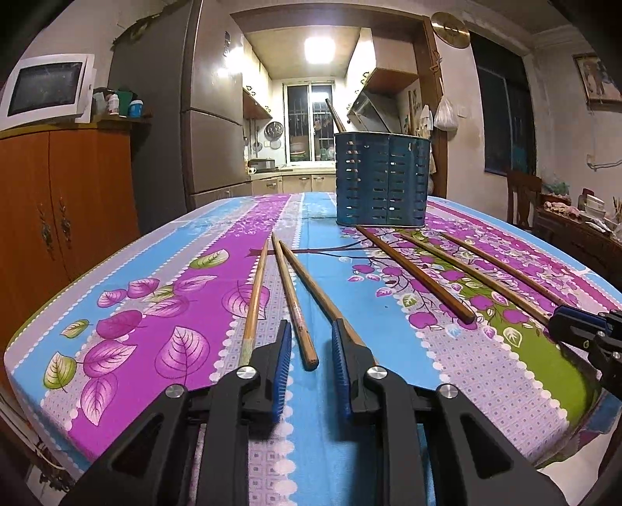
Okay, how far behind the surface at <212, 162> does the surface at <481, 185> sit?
about 44.9 centimetres

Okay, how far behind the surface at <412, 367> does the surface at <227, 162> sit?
about 94.5 centimetres

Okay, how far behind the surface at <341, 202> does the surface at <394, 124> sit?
about 164.8 centimetres

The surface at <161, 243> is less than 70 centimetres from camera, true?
yes

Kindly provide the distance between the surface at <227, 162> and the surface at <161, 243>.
about 88.2 centimetres

